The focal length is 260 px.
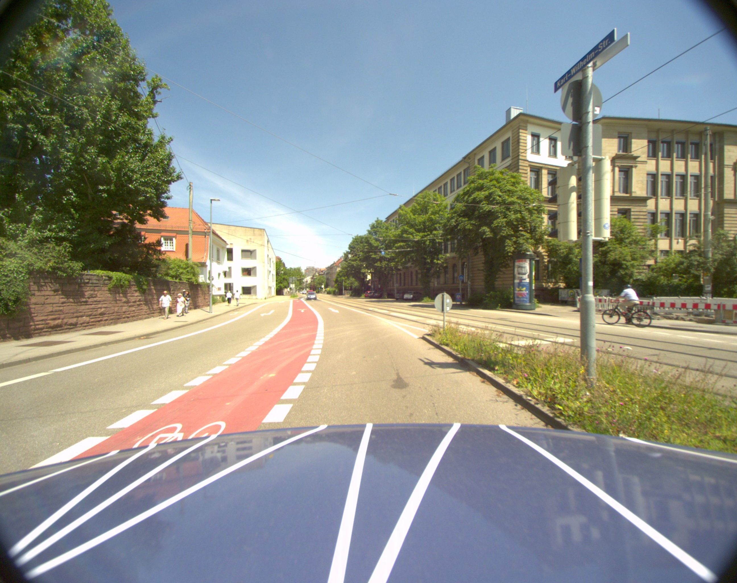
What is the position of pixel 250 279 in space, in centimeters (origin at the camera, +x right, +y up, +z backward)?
(-2286, 282, -4949)

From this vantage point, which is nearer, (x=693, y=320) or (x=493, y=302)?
(x=693, y=320)

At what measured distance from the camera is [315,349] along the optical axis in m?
7.76

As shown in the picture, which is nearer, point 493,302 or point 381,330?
point 381,330

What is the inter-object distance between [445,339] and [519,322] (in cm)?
822

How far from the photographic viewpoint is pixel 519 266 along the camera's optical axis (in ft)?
66.5

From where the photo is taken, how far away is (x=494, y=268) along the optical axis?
22.5m

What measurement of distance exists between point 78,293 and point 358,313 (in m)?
13.7

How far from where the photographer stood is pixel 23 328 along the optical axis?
8.65 metres

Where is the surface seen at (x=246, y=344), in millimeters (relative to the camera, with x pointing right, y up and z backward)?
(-4202, -1694, -8782)

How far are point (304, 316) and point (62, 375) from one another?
1211cm

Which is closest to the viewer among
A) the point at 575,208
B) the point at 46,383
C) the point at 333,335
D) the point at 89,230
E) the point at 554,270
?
the point at 575,208

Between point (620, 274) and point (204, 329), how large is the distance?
1164 inches

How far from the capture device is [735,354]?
261 inches

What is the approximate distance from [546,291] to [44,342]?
116 feet

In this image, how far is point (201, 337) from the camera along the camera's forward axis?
10.6 metres

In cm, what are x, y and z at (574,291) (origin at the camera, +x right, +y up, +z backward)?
(1915, 28, -2419)

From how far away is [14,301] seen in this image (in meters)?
8.14

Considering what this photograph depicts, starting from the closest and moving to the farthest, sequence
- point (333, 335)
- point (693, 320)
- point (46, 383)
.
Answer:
point (46, 383) → point (333, 335) → point (693, 320)

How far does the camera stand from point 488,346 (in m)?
5.53

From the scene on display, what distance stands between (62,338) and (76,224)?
5.83 meters

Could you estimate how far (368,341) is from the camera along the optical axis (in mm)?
8769

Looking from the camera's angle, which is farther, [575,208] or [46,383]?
[46,383]
